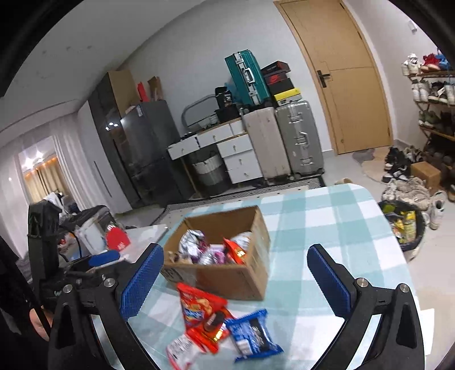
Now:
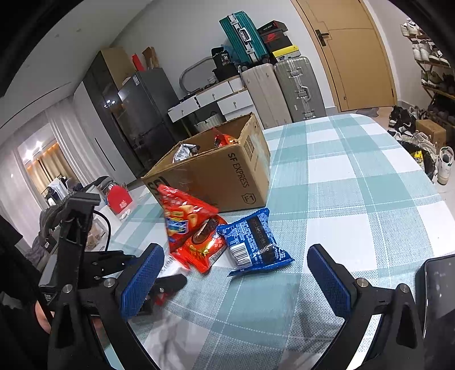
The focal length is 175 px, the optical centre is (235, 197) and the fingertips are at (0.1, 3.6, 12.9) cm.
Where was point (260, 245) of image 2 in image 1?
[259, 341]
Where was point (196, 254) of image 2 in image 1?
[207, 338]
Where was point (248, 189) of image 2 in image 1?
[251, 291]
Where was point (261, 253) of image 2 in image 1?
[259, 346]
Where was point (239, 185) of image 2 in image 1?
[243, 287]
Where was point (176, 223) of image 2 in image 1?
[193, 312]
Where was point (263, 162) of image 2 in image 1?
[264, 259]
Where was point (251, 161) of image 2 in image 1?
[255, 273]
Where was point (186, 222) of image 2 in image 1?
[199, 313]
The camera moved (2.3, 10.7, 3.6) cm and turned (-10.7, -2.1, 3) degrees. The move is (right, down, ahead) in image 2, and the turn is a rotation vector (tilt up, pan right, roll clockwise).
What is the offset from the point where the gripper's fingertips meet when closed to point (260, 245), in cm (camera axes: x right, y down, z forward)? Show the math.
In image 1: (259, 341)
Lens distortion: too large to triangulate
Depth by eye ≈ 16.1 cm
Right of the camera ≈ 2.4 cm
Down from the camera ≈ 4.6 cm
Offset = (right, down, depth) - fingertips = (2.4, 4.6, 16.1) - (0.1, 3.6, 12.9) = (2.3, 1.0, 3.2) cm
Would closing now pinch that exact spot? no
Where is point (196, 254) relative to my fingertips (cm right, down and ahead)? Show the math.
In image 1: (207, 338)
Lens distortion: too large to triangulate
Depth by eye ≈ 19.8 cm
Right of the camera ≈ -4.6 cm
Down from the camera ≈ 6.9 cm
Offset = (right, down, depth) - fingertips = (-4.6, 6.9, 19.8) - (0.1, 3.6, 12.9) = (-4.7, 3.3, 6.9) cm
Would closing now pinch that exact spot? no
